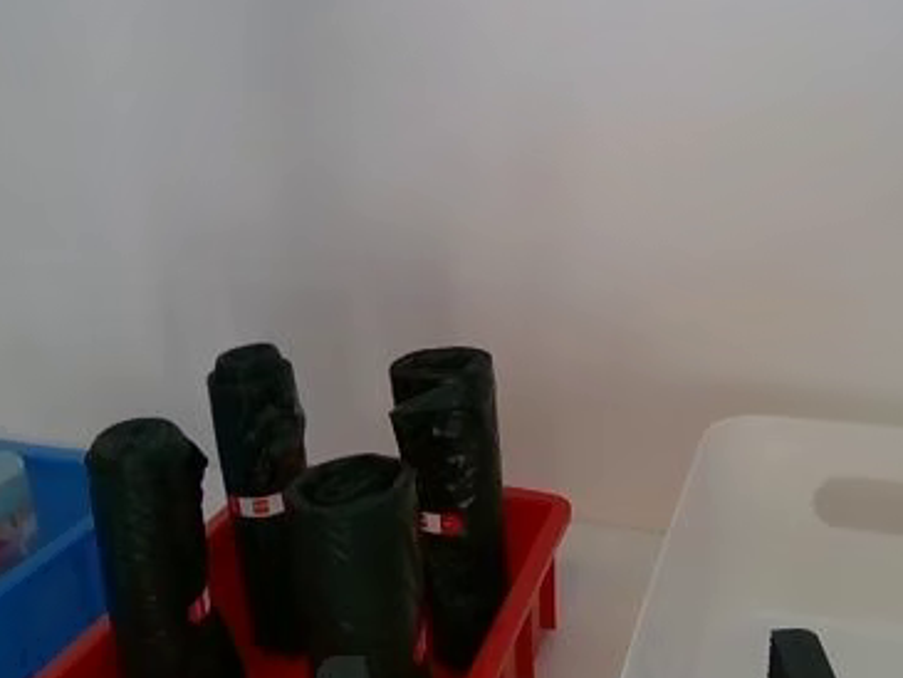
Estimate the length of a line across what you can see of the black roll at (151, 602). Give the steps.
Physical size ≈ 3.6 cm
Edge pixels: (110, 609), (205, 593)
Apparent size = √((205 − 110)² + (609 − 593)²) = 96 px
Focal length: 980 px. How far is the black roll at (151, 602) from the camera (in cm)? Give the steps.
Depth = focal length × physical size / apparent size = 980 × 3.6 / 96 = 36.8 cm
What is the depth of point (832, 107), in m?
0.492
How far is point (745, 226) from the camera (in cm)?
52.7
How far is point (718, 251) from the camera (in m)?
0.537
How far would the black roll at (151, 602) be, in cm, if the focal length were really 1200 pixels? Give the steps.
Depth = focal length × physical size / apparent size = 1200 × 3.6 / 96 = 45.0 cm
